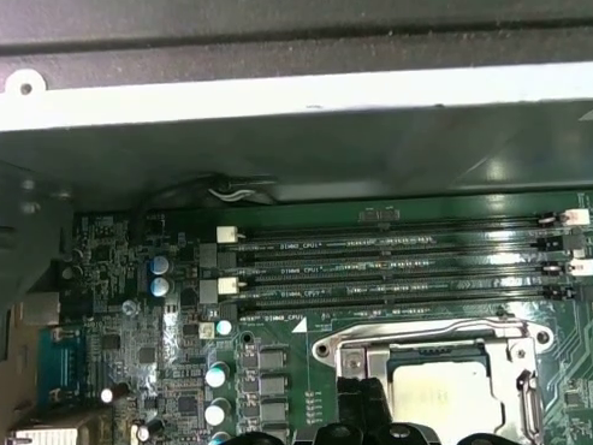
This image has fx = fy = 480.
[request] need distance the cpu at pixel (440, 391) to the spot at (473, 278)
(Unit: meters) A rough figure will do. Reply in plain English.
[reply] A straight line from the cpu at pixel (440, 391) to the spot at (473, 278) would be 0.05 meters long.
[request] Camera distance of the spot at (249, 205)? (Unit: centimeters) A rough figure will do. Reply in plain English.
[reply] The z-distance from the camera to the spot at (249, 205) is 21 centimeters.
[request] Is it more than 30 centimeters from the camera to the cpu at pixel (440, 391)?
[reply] No.
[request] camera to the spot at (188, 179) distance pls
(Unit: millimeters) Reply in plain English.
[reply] Relative to the camera, the spot at (188, 179) sits at a depth of 168 millimeters.
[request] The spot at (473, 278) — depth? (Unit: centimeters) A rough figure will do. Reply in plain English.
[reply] The distance from the camera to the spot at (473, 278) is 20 centimeters.
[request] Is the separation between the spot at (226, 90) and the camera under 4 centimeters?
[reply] No.
